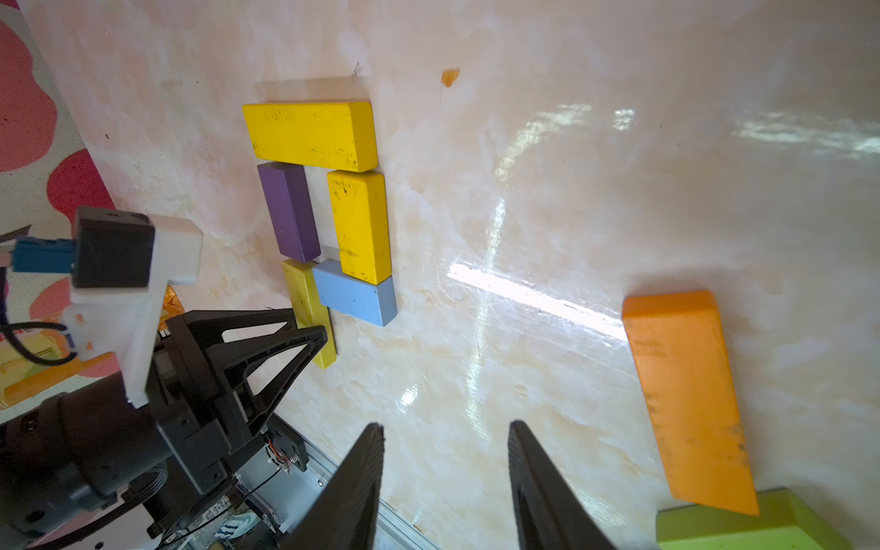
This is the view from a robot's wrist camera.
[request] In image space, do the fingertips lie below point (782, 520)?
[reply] No.
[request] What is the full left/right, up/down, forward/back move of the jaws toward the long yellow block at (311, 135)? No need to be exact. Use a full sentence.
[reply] From the current fingertip position, the long yellow block at (311, 135) is reached by moving 69 millimeters to the left, 74 millimeters up and 111 millimeters forward.
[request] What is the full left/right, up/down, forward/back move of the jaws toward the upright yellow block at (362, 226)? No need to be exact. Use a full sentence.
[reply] From the current fingertip position, the upright yellow block at (362, 226) is reached by moving 44 millimeters to the left, 32 millimeters up and 99 millimeters forward.
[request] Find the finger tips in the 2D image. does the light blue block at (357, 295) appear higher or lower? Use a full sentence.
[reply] The light blue block at (357, 295) is higher in the 2D image.
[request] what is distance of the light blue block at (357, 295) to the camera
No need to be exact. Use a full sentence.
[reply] Relative to the camera, the light blue block at (357, 295) sits at a depth of 195 millimeters.
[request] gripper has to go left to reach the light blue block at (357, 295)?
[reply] yes
